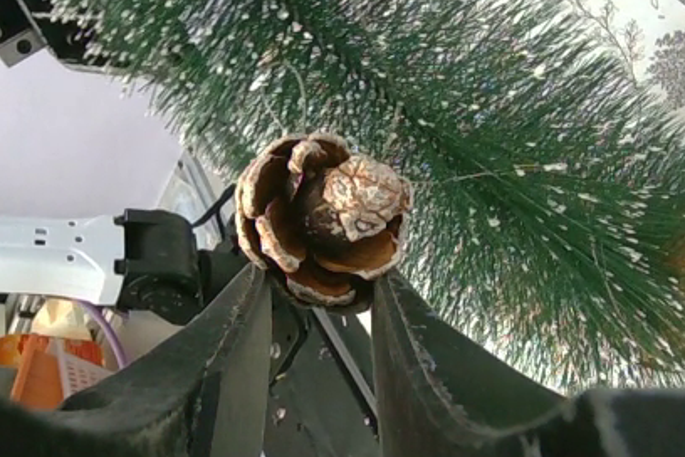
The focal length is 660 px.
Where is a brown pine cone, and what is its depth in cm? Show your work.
Location: (321, 210)
Edge pixels: (247, 170), (393, 266)
Size in the image = sqrt((393 - 247)**2 + (266 - 170)**2) = 175 px
Real size ~ 3.4 cm
Depth = focal length * real size / size in the image = 660 * 3.4 / 175 = 12.8 cm
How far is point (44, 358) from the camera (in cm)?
77.3
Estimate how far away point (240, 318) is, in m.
0.11
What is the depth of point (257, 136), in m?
0.19
